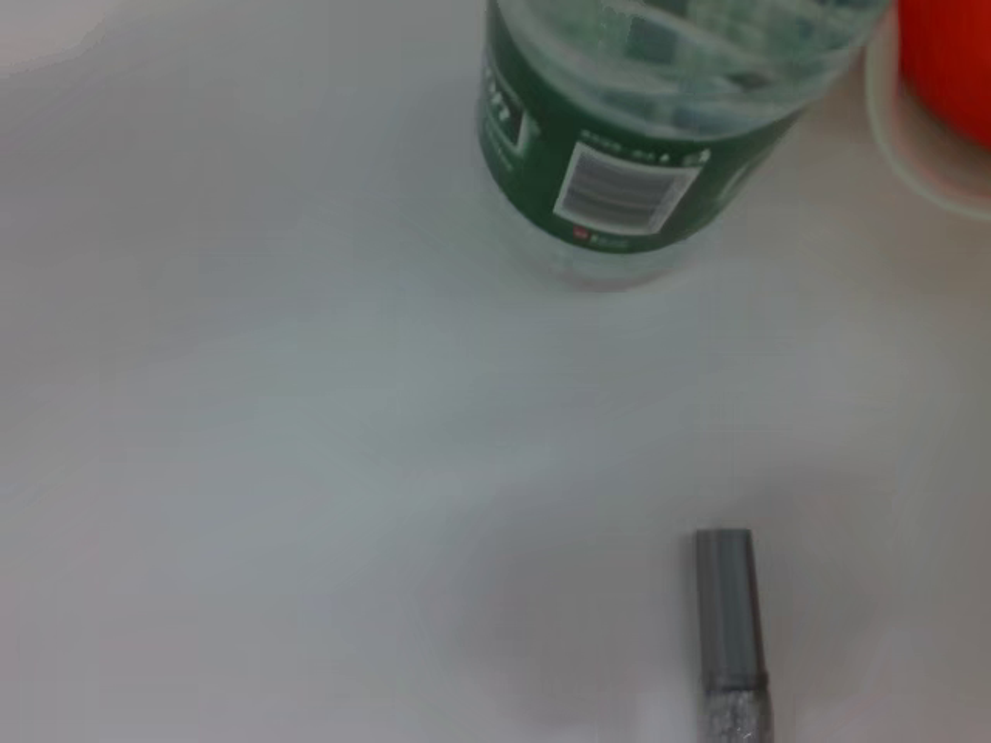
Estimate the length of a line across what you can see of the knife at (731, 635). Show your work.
Actual size ≈ 1.2 cm
Opposite edges: (701, 637), (761, 635)
Apparent size = √((761 − 701)² + (637 − 635)²) = 60 px
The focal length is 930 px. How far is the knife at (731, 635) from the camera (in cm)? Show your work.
Depth = focal length × actual size ÷ apparent size = 930 × 1.2 ÷ 60 = 18.6 cm
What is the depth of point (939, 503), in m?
0.22
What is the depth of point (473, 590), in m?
0.20
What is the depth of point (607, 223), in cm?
18.0
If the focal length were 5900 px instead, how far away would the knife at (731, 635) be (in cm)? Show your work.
Depth = focal length × actual size ÷ apparent size = 5900 × 1.2 ÷ 60 = 118.0 cm
